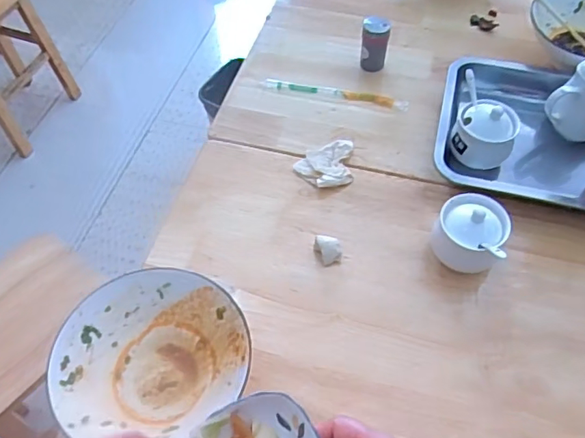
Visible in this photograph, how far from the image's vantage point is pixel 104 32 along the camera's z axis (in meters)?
2.495

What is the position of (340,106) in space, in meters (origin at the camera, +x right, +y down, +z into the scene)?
(0.079, -0.184, 0.867)

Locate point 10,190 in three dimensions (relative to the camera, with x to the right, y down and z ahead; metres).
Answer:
(-0.934, -0.094, 1.761)

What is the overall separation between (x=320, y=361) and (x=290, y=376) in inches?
1.52

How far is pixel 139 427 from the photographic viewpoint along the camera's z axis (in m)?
0.550

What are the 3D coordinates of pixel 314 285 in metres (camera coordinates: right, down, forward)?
(0.028, 0.085, 0.674)

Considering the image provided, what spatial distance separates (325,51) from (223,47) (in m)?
1.378

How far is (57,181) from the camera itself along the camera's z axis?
5.817 feet

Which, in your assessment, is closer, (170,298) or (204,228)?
(170,298)

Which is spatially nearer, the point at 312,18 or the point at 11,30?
the point at 312,18

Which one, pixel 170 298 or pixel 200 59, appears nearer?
pixel 170 298

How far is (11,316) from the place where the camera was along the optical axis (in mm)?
1005

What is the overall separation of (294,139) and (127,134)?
4.163 feet

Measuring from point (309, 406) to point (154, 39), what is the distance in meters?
2.545

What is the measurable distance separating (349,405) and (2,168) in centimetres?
167.0

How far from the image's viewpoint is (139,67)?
2.736m

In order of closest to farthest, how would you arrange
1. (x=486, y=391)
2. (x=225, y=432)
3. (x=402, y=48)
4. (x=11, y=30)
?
(x=225, y=432) < (x=486, y=391) < (x=402, y=48) < (x=11, y=30)

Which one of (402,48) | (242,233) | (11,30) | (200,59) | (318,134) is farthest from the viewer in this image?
(200,59)

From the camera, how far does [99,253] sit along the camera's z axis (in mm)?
1599

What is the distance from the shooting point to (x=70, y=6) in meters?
2.431

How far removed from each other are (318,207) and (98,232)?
43.51 inches

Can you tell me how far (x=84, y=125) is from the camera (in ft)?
6.583

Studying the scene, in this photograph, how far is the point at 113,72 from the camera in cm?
269.0
